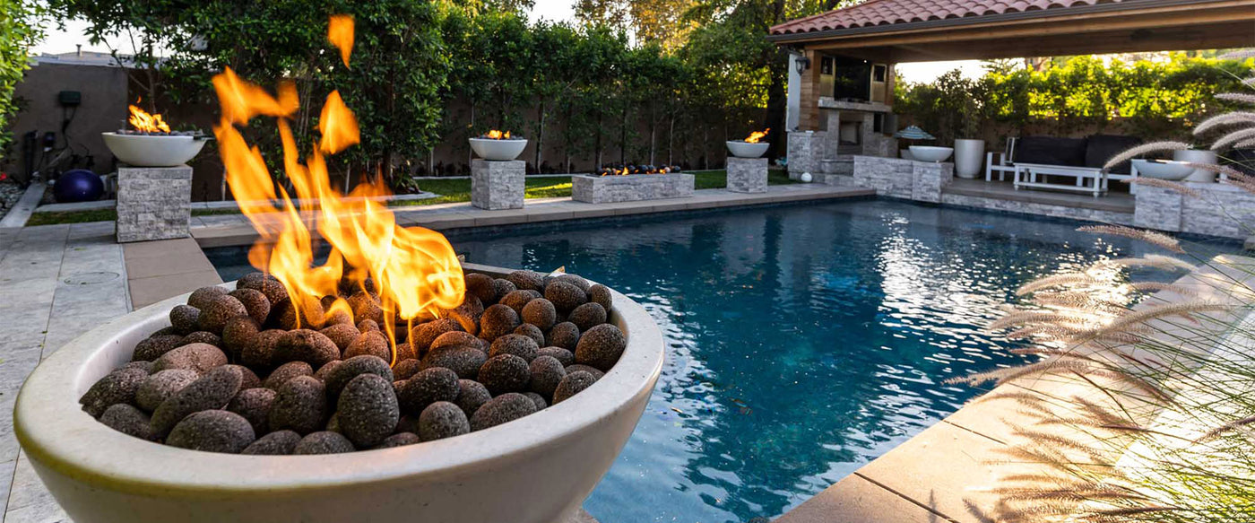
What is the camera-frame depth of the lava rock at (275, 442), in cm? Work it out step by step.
Edge pixels: (241, 453), (301, 437)
Physical size across the view ≈ 12.0 cm
Apparent size = √((301 − 241)² + (453 − 437)²) = 62 px
Focal length ≈ 720 px
Distance from the camera = focal length × physical size ÷ apparent size = 720 × 12.0 ÷ 62 = 139.4 cm
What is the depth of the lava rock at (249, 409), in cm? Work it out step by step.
Edge pixels: (227, 407), (271, 407)
Physical size across the view ≈ 9.3 cm
Apparent size = 271 − 227 = 44 px
Distance from the camera = focal length × physical size ÷ apparent size = 720 × 9.3 ÷ 44 = 152.2 cm
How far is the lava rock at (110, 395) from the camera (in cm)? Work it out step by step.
Edge pixels: (80, 399), (148, 375)
Physical size across the view ≈ 15.2 cm
Apparent size = √((148 − 80)² + (399 − 375)²) = 72 px
Distance from the camera = focal length × physical size ÷ apparent size = 720 × 15.2 ÷ 72 = 152.0 cm
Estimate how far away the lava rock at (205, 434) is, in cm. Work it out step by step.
Edge pixels: (170, 431), (256, 438)
Physical size across the view ≈ 16.0 cm
Apparent size = √((256 − 170)² + (438 − 431)²) = 86 px
Distance from the camera = focal length × physical size ÷ apparent size = 720 × 16.0 ÷ 86 = 134.0 cm
